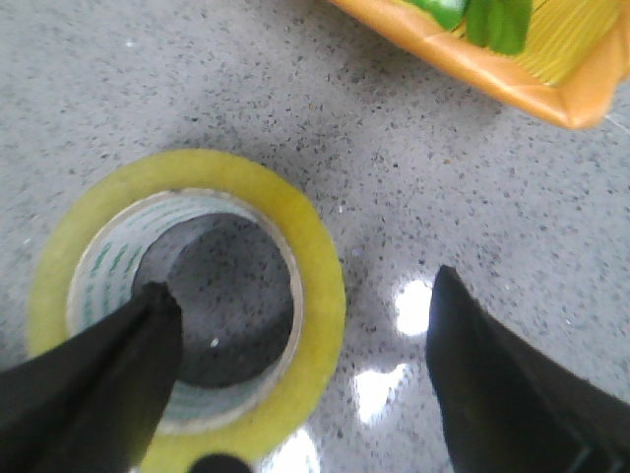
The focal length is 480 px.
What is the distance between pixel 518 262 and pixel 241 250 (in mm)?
124

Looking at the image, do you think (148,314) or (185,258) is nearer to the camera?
(148,314)

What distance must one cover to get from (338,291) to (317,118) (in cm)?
9.2

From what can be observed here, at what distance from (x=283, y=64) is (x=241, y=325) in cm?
12.3

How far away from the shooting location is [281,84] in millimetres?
230

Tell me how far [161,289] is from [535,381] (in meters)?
0.073

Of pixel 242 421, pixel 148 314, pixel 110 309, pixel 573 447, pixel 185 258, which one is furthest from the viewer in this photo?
pixel 185 258

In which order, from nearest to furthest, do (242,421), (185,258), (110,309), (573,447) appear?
(573,447), (242,421), (110,309), (185,258)

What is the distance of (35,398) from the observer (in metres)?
0.066

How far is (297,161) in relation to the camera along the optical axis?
224 millimetres

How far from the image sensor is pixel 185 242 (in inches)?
8.69

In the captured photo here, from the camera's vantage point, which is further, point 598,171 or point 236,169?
point 598,171

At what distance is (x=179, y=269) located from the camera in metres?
0.219

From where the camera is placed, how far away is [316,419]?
20.8cm

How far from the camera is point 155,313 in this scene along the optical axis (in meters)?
0.097

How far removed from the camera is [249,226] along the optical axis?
0.725 feet

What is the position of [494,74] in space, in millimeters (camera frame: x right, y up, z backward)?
(55, 43, -151)

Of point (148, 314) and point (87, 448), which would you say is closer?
point (87, 448)

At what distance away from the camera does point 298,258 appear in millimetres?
171

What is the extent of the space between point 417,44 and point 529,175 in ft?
0.323

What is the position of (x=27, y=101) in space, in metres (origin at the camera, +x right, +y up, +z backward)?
(-0.137, 0.053, -0.231)

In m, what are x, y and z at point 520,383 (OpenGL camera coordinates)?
(0.033, -0.027, -0.078)
